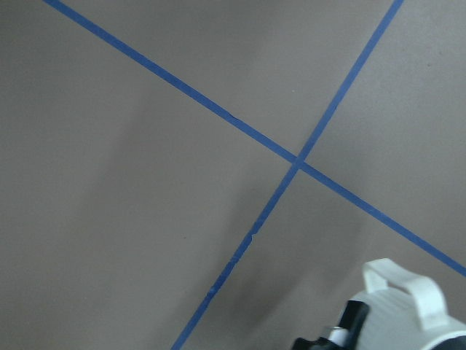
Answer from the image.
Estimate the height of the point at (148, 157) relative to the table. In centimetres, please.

0.0 cm

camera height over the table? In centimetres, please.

40.0 cm

